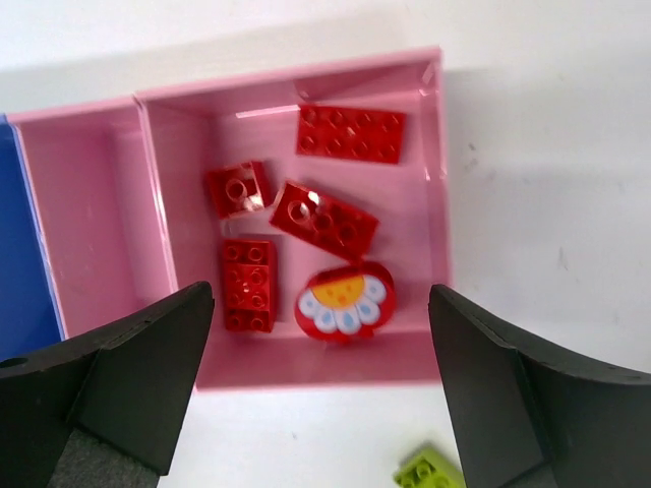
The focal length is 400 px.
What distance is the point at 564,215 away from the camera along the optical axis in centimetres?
25.3

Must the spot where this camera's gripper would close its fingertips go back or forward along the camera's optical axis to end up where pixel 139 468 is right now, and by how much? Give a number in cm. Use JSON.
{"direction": "back", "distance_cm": 5.4}

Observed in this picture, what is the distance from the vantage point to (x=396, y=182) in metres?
0.258

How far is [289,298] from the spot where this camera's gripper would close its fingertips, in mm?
136

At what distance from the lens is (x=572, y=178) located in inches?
9.77

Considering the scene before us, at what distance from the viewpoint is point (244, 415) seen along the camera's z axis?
309mm

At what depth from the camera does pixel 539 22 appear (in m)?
0.233

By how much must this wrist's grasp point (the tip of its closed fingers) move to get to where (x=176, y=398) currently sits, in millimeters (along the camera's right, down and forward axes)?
(-41, 27, -32)

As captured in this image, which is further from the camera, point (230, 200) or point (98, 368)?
point (230, 200)

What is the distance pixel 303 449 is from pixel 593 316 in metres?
0.231

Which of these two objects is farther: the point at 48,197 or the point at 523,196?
the point at 523,196

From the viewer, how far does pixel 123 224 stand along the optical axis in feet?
0.931

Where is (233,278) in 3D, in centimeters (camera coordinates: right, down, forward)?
(-6.7, 2.5, 26.6)

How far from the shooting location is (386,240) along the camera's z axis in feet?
0.873

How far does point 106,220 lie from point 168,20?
5.43 inches

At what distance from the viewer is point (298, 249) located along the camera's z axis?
0.896 ft

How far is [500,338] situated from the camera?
0.301 feet

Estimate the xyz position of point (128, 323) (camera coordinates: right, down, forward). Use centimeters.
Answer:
(-5.2, 2.1, 10.0)

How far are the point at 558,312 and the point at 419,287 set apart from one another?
9.5 cm

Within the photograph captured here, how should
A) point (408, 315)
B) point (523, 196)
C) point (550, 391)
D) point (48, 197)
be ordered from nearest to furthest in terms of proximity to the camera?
point (550, 391) → point (48, 197) → point (523, 196) → point (408, 315)

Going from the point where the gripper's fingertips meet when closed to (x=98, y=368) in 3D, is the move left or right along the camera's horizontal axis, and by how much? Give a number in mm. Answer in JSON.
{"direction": "left", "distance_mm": 41}

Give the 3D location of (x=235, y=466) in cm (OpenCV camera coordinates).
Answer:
(-8.0, 18.2, 32.0)

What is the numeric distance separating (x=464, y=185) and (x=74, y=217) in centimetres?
24.4

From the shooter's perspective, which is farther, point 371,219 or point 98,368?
point 371,219

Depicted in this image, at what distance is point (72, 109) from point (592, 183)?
0.300m

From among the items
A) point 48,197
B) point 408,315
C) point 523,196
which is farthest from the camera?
point 408,315

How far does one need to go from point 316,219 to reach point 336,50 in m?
0.107
